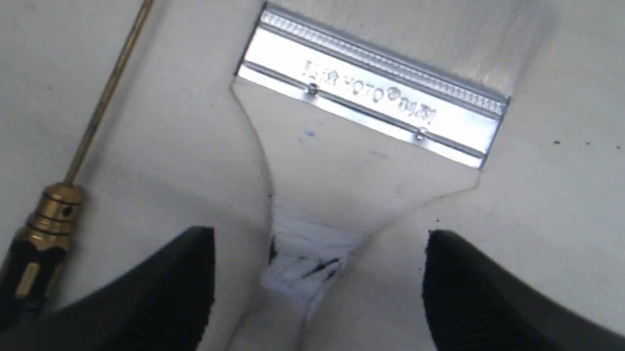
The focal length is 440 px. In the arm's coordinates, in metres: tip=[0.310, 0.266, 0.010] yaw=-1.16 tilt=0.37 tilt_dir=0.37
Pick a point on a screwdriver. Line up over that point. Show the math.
Screwdriver: pixel (53, 204)
Where the gripper would land: (317, 236)
Offset right in the image ≈ -0.089 m
Offset up in the image ≈ 0.011 m
Image right, in the arm's axes = (cos(yaw), sin(yaw)) = (cos(-1.16), sin(-1.16)) = (0.399, -0.917)
Image up, in the arm's axes = (-sin(yaw), cos(yaw)) = (0.917, 0.399)
Move = offset right × image right + offset up × image up = -0.089 × (0.399, -0.917) + 0.011 × (0.917, 0.399) = (-0.025, 0.086) m
Target = tip + move = (0.310, 0.266) + (-0.025, 0.086) = (0.285, 0.352) m
Distance to move = √((-0.025)² + 0.086²) = 0.090 m
Already lined up (within 0.02 m)? 0.090 ≥ 0.02, so no
